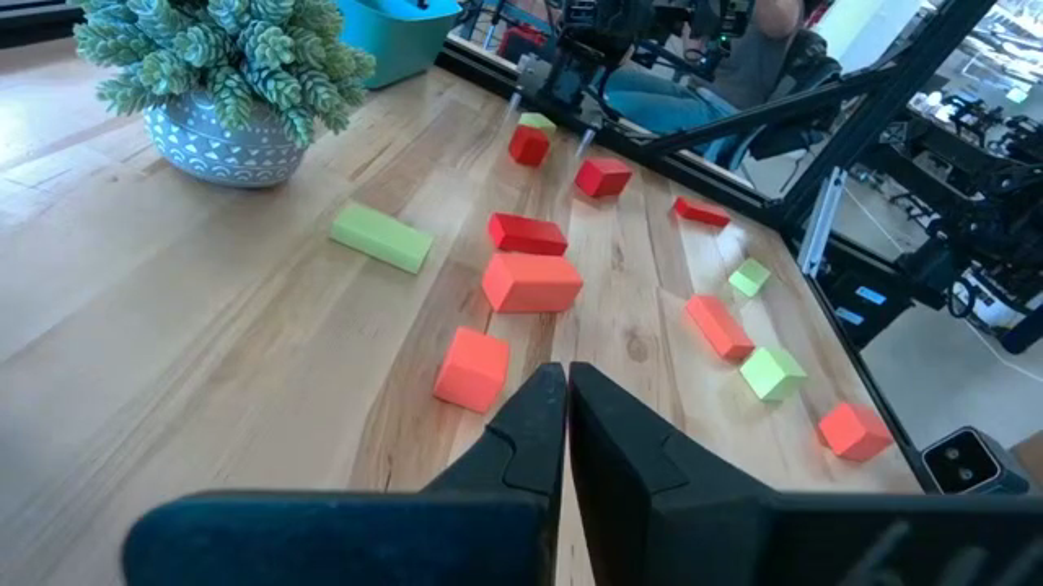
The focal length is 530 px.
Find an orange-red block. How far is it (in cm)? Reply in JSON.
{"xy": [473, 375], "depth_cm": 26.7}
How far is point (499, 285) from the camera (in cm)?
35.1
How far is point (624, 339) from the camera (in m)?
0.395
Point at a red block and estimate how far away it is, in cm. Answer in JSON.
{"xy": [523, 235], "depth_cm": 42.1}
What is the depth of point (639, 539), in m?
0.062
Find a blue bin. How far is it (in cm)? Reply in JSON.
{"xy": [393, 30], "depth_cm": 49.3}
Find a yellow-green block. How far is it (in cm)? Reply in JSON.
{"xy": [367, 230], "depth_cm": 34.0}
